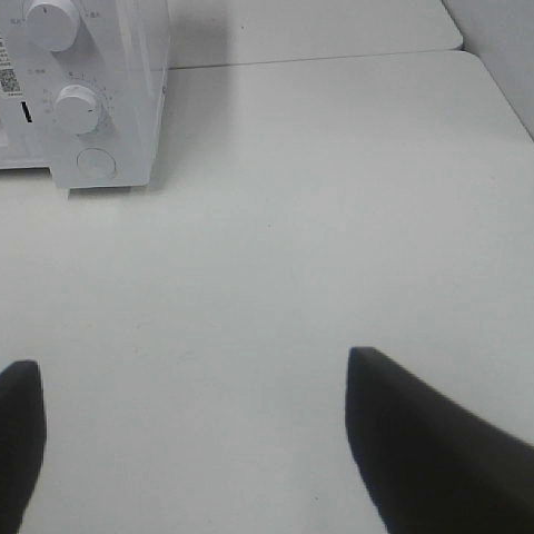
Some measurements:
The end effector reaches the larger white power knob @ x=53, y=21 with its fingertips after moving 3.7 inches to the left, 3.4 inches up and 13.4 inches forward.
The end effector reaches the microwave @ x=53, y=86 with its fingertips after moving 4.1 inches to the left, 1.5 inches up and 15.0 inches forward.
